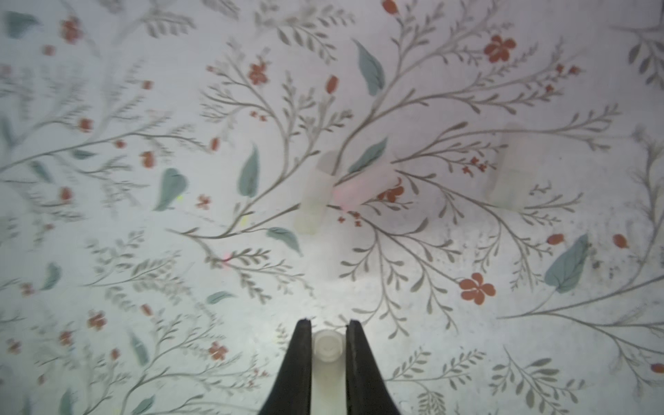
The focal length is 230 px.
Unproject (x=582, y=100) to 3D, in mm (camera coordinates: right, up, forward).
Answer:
(133, 50, 122)

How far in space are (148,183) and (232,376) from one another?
0.144 meters

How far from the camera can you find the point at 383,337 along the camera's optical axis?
0.490ft

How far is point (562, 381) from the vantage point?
0.136 meters

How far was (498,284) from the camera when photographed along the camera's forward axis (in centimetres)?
13.6

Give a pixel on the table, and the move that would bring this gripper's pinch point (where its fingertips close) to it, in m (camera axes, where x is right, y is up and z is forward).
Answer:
(144,251), offset (-0.135, 0.016, 0.076)

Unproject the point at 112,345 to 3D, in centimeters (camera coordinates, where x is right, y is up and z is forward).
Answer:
(-17.1, -10.7, 18.3)

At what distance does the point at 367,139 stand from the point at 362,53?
4.6 cm

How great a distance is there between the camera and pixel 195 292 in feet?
0.548

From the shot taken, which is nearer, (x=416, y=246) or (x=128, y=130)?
(x=416, y=246)

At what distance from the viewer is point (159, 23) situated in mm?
152

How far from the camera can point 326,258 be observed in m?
0.150

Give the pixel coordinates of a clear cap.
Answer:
(327, 353)

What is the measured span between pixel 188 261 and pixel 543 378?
0.236 m

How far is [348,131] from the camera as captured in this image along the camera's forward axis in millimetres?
141

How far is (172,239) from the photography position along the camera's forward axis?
0.166 metres

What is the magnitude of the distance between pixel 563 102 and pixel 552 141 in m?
0.019

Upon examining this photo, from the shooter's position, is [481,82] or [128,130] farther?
[128,130]
